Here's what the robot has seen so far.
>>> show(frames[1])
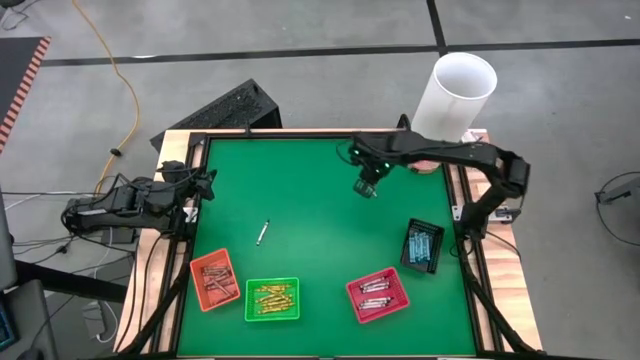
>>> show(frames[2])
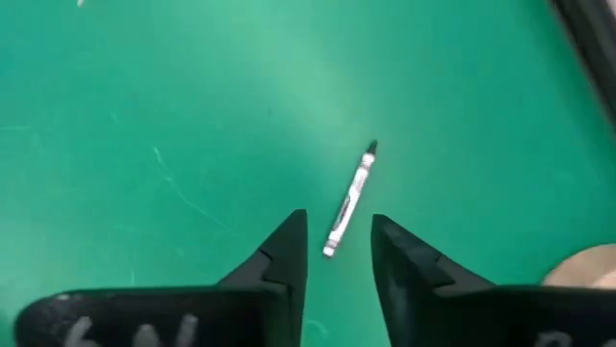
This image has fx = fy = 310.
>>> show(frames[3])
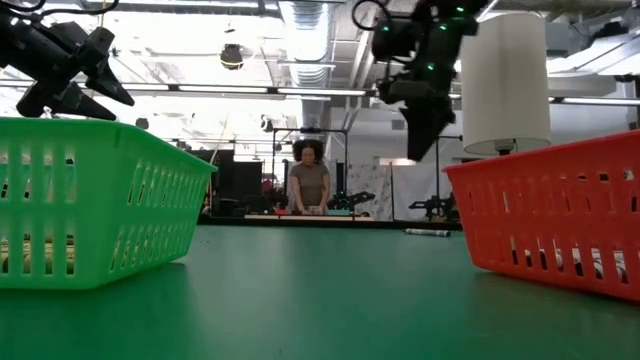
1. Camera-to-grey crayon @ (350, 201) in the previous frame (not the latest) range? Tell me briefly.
It's 8.4 inches away.
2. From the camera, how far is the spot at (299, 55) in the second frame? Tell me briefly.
I'd say 8.4 inches.
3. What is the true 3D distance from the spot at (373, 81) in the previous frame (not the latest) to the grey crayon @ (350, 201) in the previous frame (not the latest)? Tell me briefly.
Looks like 3.3 inches.
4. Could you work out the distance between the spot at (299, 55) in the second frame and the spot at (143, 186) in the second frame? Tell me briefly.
Somewhere around 5.6 inches.
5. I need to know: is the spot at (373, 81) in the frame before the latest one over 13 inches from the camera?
No
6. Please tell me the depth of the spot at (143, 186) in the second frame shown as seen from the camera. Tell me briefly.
8.6 inches from the camera.
